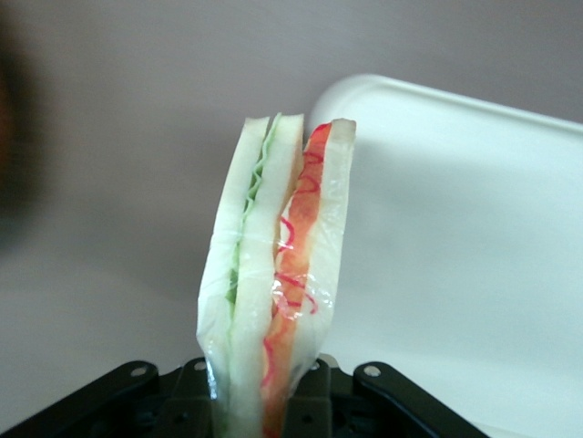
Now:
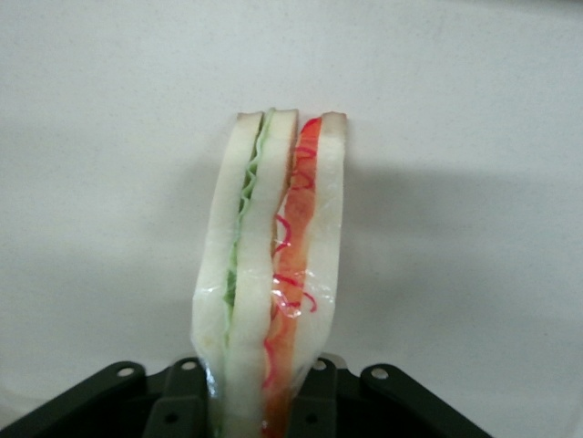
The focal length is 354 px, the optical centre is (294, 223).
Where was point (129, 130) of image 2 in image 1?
[431, 216]
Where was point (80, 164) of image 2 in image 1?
[388, 233]
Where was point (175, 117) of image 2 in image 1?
[467, 212]
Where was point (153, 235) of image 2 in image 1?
[422, 284]
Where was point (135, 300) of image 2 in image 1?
[393, 323]
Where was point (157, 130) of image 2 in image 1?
[451, 218]
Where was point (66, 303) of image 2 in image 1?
[343, 318]
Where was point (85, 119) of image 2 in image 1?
[403, 205]
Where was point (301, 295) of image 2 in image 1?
moved
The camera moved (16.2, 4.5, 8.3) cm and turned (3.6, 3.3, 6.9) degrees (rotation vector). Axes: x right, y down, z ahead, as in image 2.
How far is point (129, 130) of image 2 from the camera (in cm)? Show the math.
Match in image 1: (431, 216)
Lens distortion: small
With the camera's turn undone = (431, 216) rotated by (-3.6, -3.3, -6.9) degrees = (408, 223)
Parallax in x = 408 − 129 = 279 px
Pixels from centre = 408 − 294 = 114 px
Depth = (focal length × move right − pixels from centre × move ahead) ÷ parallax = (354 × 16.2 − 114 × 8.3) ÷ 279 = (5734.8 − 946.2) ÷ 279 = 4788.6 ÷ 279 = 17.2 cm
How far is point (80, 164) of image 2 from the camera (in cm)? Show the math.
Match in image 1: (388, 233)
Lens distortion: small
With the camera's turn undone = (388, 233) rotated by (-3.6, -3.3, -6.9) degrees = (369, 245)
Parallax in x = 369 − 80 = 289 px
Pixels from centre = 369 − 294 = 75 px
Depth = (focal length × move right − pixels from centre × move ahead) ÷ parallax = (354 × 16.2 − 75 × 8.3) ÷ 289 = (5734.8 − 622.5) ÷ 289 = 5112.3 ÷ 289 = 17.7 cm
